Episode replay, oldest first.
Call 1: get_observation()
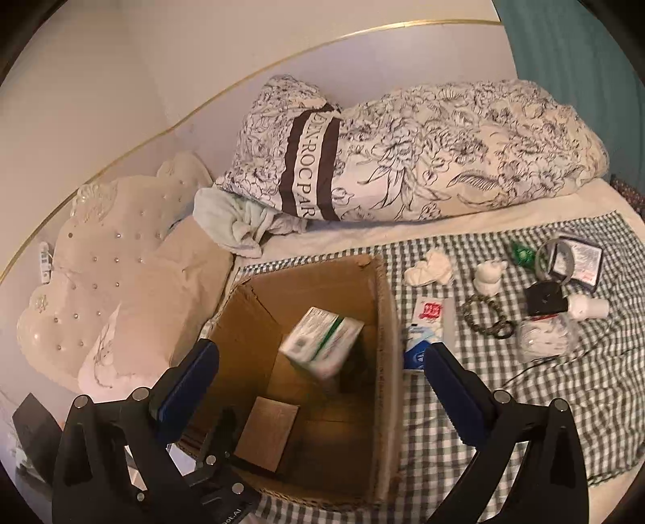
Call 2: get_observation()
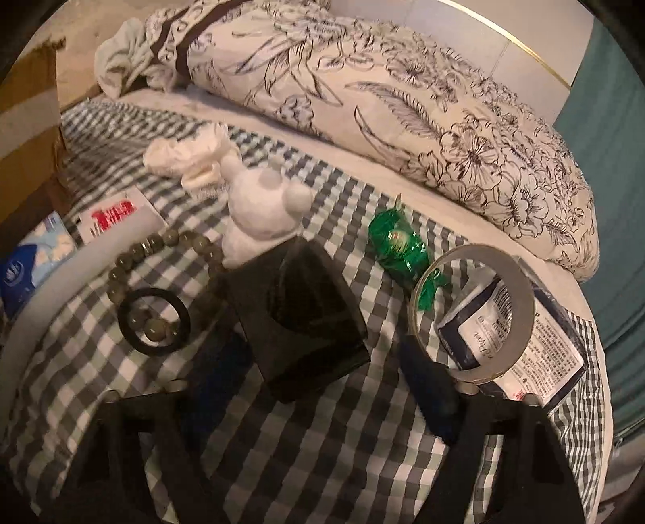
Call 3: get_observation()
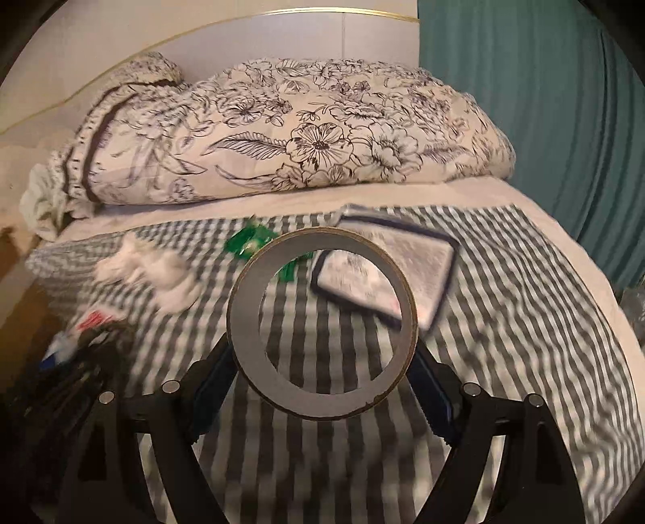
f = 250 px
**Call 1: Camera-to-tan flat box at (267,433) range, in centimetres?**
The tan flat box at (267,433) appears at a camera distance of 28.0 centimetres.

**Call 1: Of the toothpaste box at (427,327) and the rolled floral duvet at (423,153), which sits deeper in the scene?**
Checking the toothpaste box at (427,327) against the rolled floral duvet at (423,153), the farther from the camera turns out to be the rolled floral duvet.

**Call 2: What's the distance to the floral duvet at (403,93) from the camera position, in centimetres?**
The floral duvet at (403,93) lies at roughly 24.2 centimetres from the camera.

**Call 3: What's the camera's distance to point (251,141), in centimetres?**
The distance between the lens and point (251,141) is 33.6 centimetres.

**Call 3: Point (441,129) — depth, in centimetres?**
The camera is separated from point (441,129) by 39.0 centimetres.

